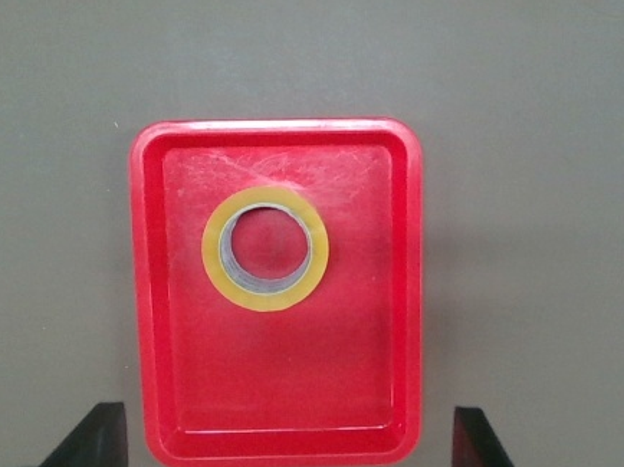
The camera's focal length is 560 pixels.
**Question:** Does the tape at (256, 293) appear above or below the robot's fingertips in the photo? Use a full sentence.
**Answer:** The tape at (256, 293) appears above the robot's fingertips in the photo.

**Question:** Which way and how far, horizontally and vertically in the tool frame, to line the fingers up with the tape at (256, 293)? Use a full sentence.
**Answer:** To line the gripper up with the tape at (256, 293) in its own frame, it should move 5.2cm left and 4.6cm down.

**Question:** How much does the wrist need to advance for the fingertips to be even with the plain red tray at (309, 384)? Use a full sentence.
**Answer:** The remaining forward travel before the fingers are even with the plain red tray at (309, 384) is 37.8cm.

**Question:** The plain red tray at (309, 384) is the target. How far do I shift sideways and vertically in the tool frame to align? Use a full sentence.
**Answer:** The in-plane displacement from the gripper axis to the plain red tray at (309, 384) amounts to 0.7cm left and 15.2cm down.

